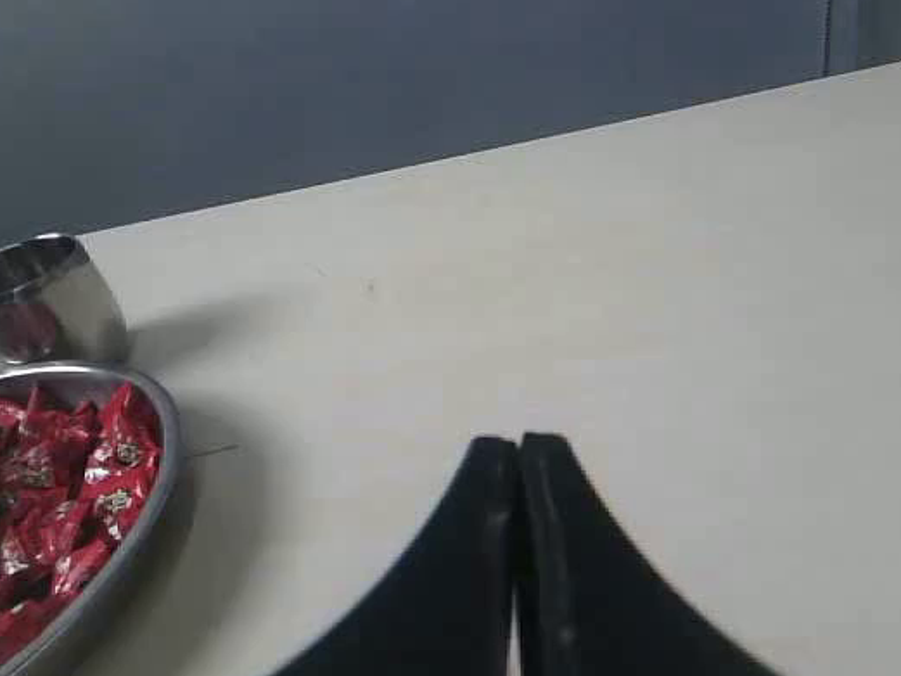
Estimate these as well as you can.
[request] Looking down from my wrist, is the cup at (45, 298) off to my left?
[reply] yep
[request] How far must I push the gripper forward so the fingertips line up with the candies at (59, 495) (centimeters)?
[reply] ~24.4 centimeters
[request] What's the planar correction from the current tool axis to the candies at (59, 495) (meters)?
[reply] left 0.216 meters and down 0.171 meters
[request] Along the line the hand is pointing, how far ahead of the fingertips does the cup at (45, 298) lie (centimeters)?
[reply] ~32.6 centimeters
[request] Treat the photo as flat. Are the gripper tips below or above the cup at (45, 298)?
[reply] below
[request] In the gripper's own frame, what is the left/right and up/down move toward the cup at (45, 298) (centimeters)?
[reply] left 25.1 centimeters and down 10.4 centimeters
